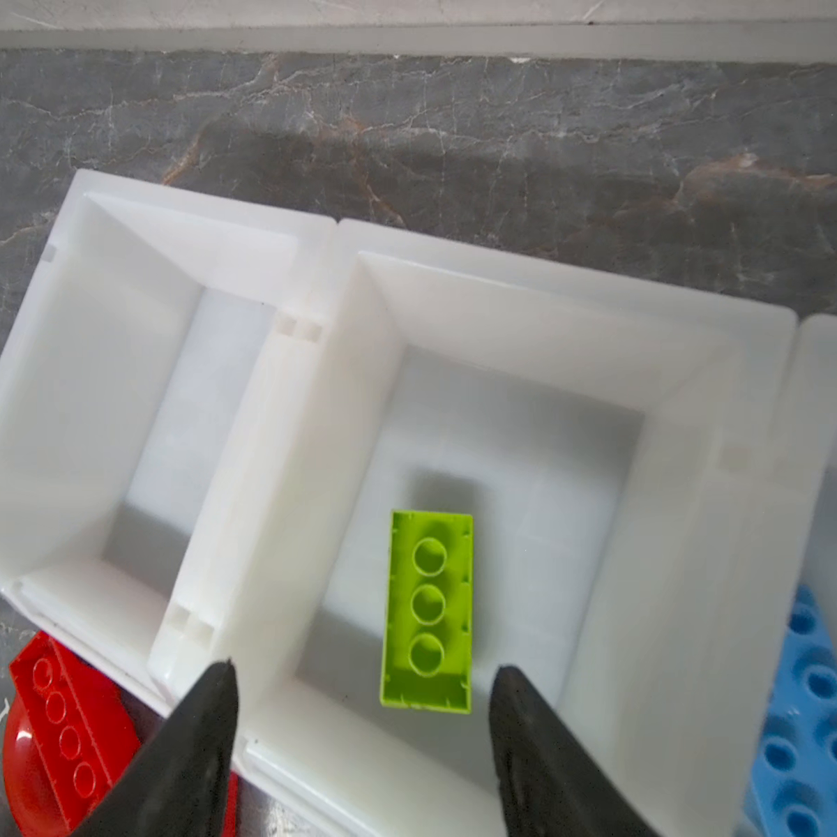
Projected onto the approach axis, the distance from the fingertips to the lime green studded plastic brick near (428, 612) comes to 51 millimetres.
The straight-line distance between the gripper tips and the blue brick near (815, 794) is 139 millimetres.
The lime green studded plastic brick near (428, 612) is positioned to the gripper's right.
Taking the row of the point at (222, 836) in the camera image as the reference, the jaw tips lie above it.
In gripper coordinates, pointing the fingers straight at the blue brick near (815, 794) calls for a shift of 126 millimetres to the right and 58 millimetres down.
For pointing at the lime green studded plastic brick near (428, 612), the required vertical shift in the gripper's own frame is down.
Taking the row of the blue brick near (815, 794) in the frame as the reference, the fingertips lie above it.
